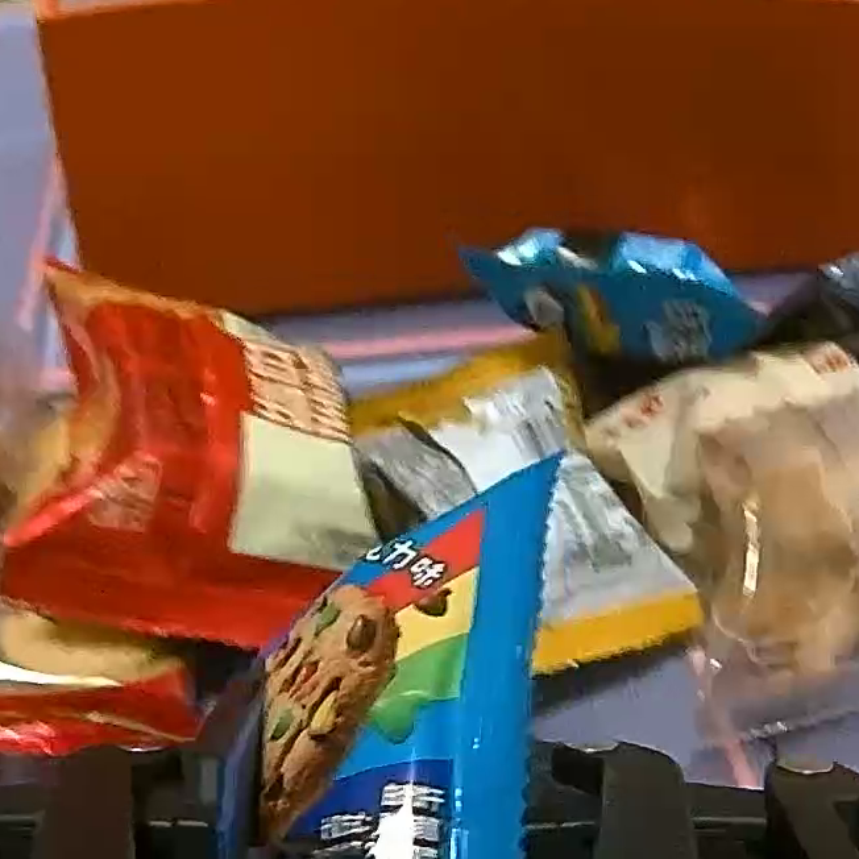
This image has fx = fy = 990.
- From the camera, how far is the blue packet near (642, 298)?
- About 22.0 cm from the camera.
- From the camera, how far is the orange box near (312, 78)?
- About 23.3 cm from the camera.
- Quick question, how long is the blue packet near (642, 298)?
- I'd say 6.8 cm.
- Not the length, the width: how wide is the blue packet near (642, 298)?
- Looks like 3.0 cm.
